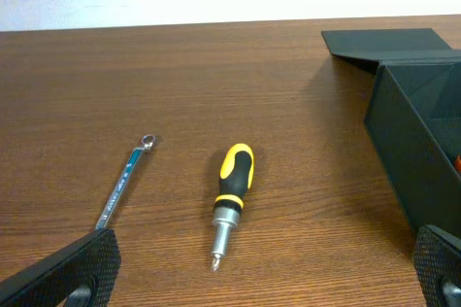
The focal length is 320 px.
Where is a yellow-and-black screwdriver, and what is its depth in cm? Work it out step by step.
Position in the image: (236, 170)
Edge pixels: (218, 267), (242, 144)
Apparent span = √((242 − 218)² + (267 − 144)²) = 125 px
Physical span ≈ 11.1 cm
Distance = focal length × physical span / apparent span = 320 × 11.1 / 125 = 28.4 cm
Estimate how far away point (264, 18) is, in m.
0.580
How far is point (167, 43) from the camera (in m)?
0.512
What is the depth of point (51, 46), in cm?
50.2
